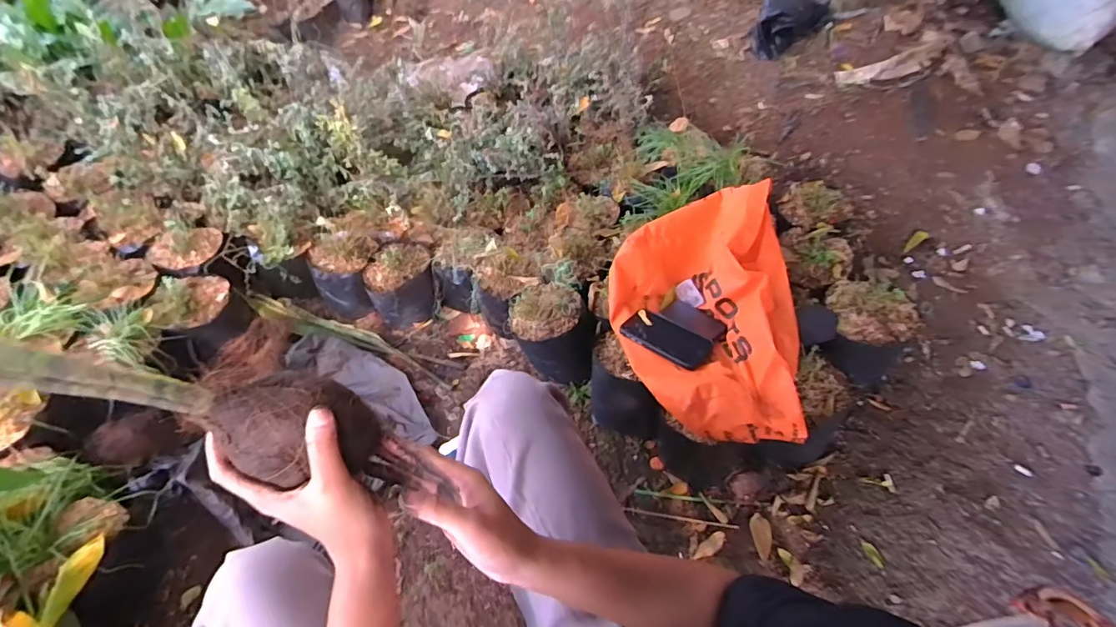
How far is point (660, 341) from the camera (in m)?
0.839
